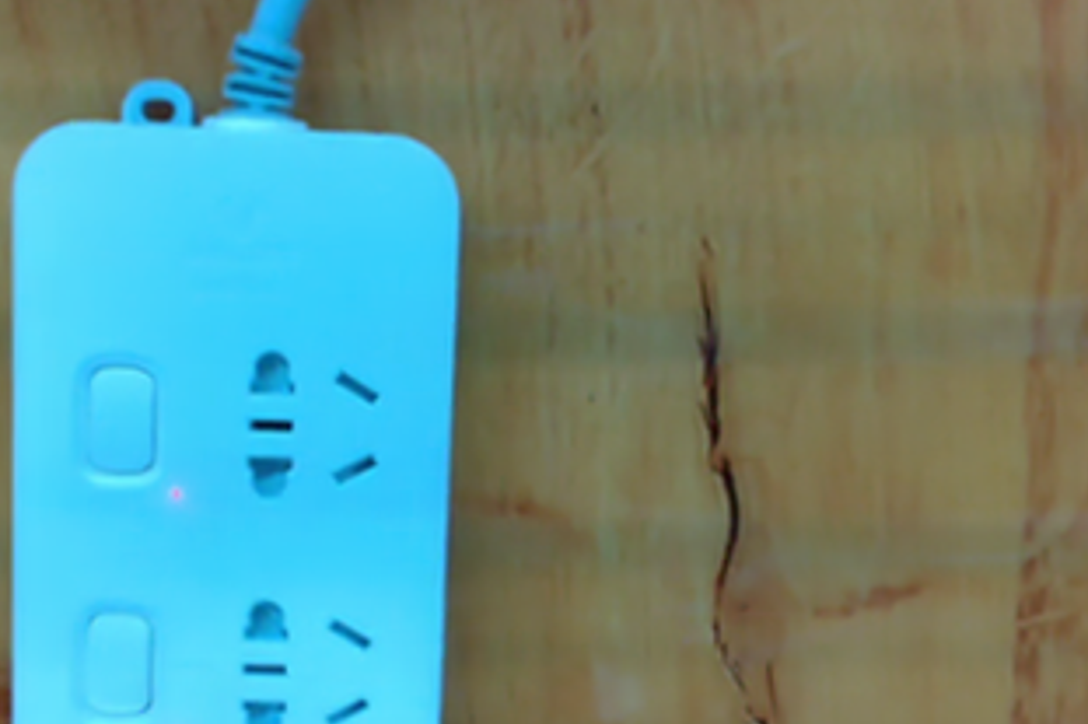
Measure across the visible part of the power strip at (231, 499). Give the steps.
Real span ≈ 7.2 cm
Edge pixels: (15, 497), (445, 502)
Span in the image = √((445 - 15)² + (502 - 497)²) = 430 px
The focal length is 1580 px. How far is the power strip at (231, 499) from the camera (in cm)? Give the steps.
Distance = focal length × real span / span in the image = 1580 × 7.2 / 430 = 26.5 cm
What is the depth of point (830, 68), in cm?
28.2
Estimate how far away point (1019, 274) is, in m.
0.287
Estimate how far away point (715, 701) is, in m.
0.299
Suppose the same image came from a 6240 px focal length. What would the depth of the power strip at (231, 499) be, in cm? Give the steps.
Distance = focal length × real span / span in the image = 6240 × 7.2 / 430 = 104.5 cm
